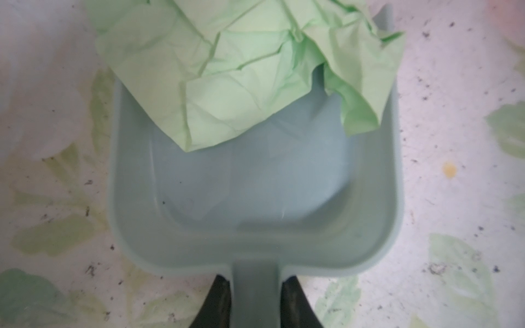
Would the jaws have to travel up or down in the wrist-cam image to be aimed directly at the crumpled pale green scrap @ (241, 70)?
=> up
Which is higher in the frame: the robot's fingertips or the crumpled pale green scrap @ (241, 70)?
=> the crumpled pale green scrap @ (241, 70)
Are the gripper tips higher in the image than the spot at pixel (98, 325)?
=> yes
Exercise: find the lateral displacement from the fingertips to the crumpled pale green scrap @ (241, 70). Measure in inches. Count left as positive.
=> +0.2
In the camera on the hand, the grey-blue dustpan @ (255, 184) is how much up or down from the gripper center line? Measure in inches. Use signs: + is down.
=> -1.2
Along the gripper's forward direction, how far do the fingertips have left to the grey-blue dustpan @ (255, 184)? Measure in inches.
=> 0.8
